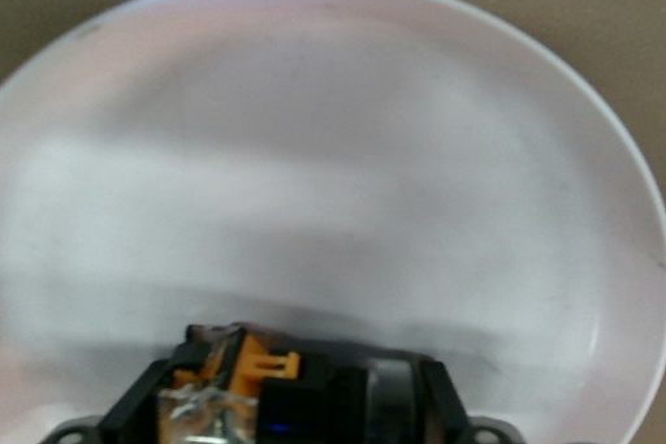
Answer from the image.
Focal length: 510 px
What is the distance that the fingertips are from the plate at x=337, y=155 (inches)?
Roughly 3.2 inches.
